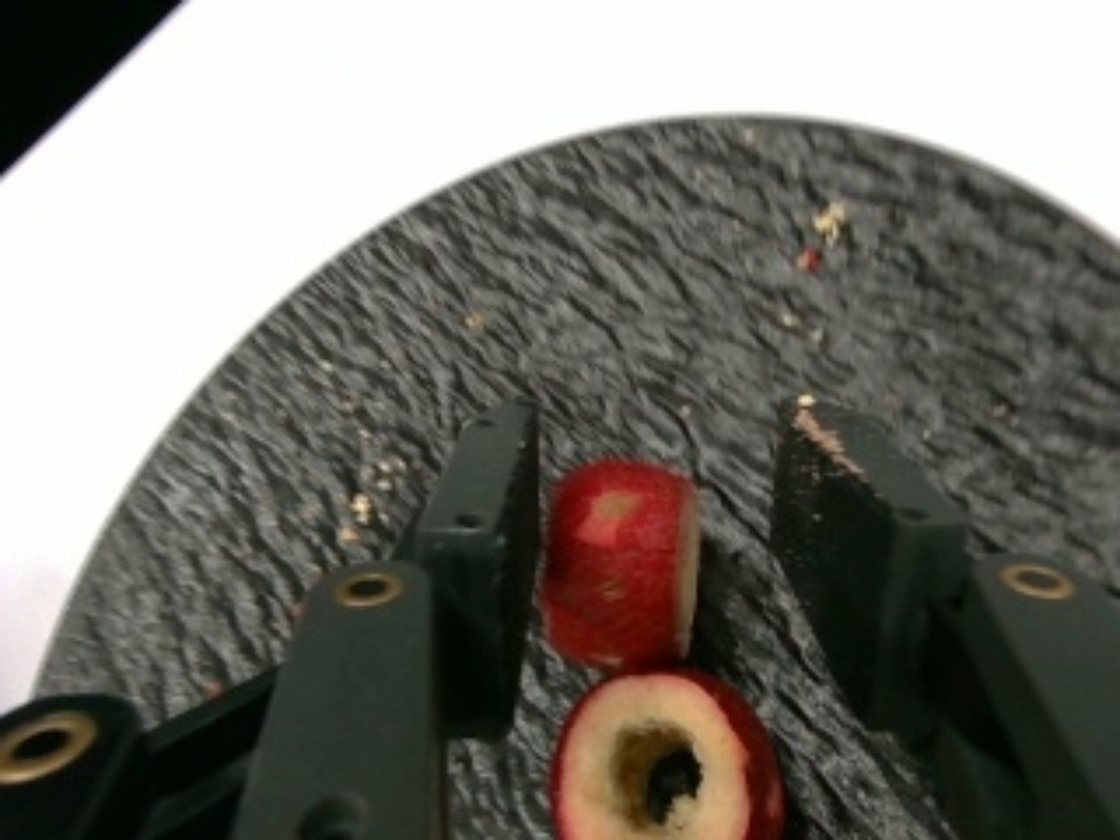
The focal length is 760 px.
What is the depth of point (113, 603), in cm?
15.7
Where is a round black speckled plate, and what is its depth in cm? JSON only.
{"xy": [589, 285], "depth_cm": 16.0}
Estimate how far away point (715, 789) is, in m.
0.090
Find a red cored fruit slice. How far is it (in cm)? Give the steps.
Location: (663, 761)
Opposite edges: (558, 754), (771, 754)
Apparent span = 771 - 558 = 213 px
Actual span: about 2.7 cm
Depth = focal length * actual span / apparent span = 760 * 2.7 / 213 = 9.6 cm
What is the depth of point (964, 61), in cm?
17.4
